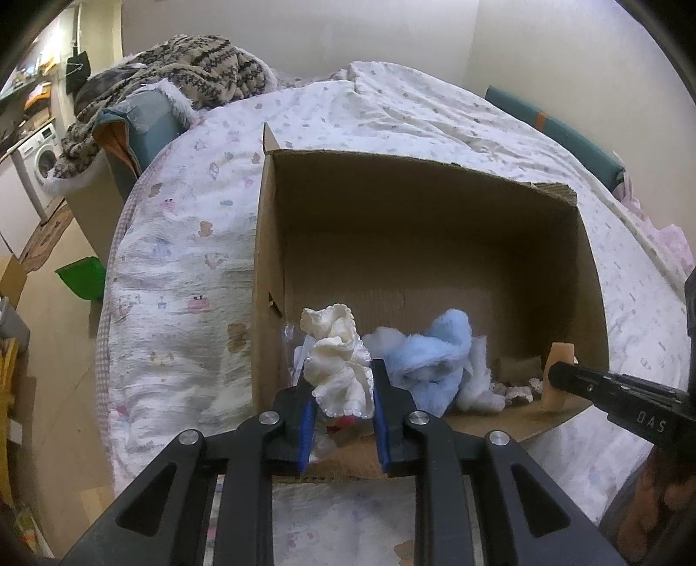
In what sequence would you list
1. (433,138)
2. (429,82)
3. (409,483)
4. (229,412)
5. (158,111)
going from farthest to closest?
(429,82)
(433,138)
(158,111)
(229,412)
(409,483)

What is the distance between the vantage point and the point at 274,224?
0.562ft

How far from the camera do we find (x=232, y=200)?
353 millimetres

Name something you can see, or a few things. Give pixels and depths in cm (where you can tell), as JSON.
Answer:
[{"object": "open cardboard box", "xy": [435, 209], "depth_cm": 20.8}, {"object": "green bin", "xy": [82, 278]}, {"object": "white frilly cloth", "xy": [339, 365], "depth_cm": 10.4}, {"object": "light blue fluffy cloth", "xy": [430, 356], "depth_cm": 15.5}, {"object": "knitted blanket", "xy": [191, 70]}, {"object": "washing machine", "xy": [41, 160]}]

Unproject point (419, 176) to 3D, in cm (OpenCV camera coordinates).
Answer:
(5.2, -8.3, 16.8)

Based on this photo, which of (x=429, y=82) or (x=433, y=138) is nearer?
(x=433, y=138)

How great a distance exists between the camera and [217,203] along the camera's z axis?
33.6cm

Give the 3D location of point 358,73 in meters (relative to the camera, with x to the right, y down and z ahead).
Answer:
(0.063, -1.008, 0.905)

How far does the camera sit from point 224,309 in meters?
0.241

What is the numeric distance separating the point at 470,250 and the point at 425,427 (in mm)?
236

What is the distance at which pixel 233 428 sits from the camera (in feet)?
0.607

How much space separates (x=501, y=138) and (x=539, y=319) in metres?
0.883

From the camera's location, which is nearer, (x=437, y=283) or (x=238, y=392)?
(x=238, y=392)

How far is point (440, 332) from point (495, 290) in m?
0.139

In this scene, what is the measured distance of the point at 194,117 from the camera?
1.404 ft

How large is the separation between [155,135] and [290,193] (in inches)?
15.07

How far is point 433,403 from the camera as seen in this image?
172 millimetres

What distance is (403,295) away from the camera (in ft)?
0.786
